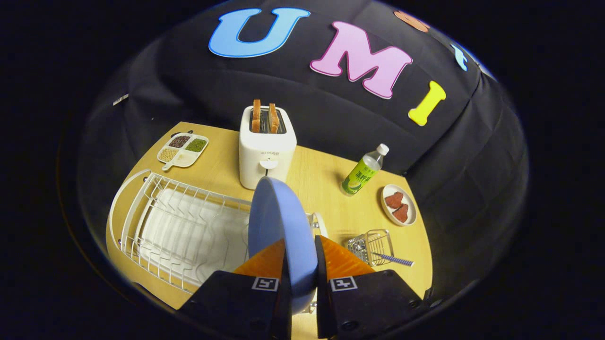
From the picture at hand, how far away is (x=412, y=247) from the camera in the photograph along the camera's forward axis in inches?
15.08

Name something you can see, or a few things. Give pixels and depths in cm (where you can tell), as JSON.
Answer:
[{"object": "green bottle", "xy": [362, 172], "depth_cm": 40.1}, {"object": "blue-and-white patterned spoon", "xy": [393, 259]}, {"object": "table", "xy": [321, 184], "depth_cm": 47.1}, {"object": "small wire basket", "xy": [370, 245]}, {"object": "white wire dish rack", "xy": [179, 226]}, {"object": "light blue plate", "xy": [279, 226]}]

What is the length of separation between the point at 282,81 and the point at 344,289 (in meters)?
0.59

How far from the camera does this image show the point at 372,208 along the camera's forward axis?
0.47 meters

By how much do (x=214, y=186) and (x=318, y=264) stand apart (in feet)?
1.15

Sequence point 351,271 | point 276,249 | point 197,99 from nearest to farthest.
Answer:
point 351,271
point 276,249
point 197,99

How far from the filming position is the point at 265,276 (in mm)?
71

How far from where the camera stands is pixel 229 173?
1.266ft

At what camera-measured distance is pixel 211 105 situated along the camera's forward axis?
466 millimetres

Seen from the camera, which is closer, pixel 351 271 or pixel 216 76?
pixel 351 271

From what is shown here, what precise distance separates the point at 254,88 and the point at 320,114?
27.8cm

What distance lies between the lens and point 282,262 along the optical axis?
90 mm

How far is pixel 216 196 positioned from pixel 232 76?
0.47m

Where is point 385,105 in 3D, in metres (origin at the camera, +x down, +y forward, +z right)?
(-0.339, 0.523, 0.330)

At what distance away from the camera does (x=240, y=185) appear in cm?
37.4

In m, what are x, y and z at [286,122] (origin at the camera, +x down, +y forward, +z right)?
(-0.156, 0.365, -0.051)

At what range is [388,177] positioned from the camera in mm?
621

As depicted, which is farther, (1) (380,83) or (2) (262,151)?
(1) (380,83)
